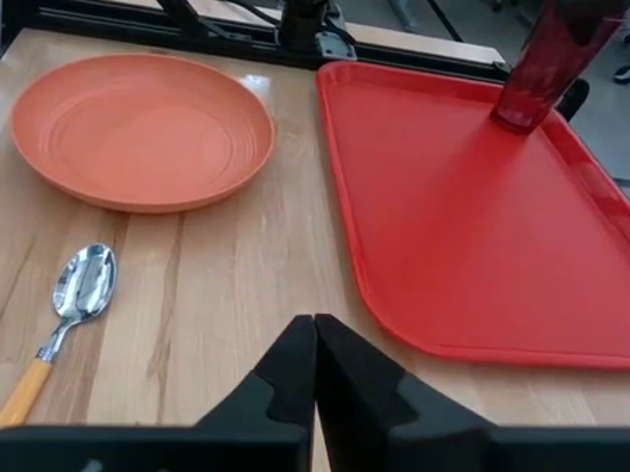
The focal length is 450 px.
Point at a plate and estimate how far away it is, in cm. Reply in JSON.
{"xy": [144, 132], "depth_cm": 45.9}
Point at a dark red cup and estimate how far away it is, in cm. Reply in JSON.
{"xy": [577, 23], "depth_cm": 48.8}
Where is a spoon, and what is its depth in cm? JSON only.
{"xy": [86, 285], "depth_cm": 32.2}
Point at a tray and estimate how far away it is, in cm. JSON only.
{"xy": [518, 271], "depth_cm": 42.4}
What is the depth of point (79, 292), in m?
0.32
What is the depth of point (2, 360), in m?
0.29
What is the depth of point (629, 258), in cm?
46.8
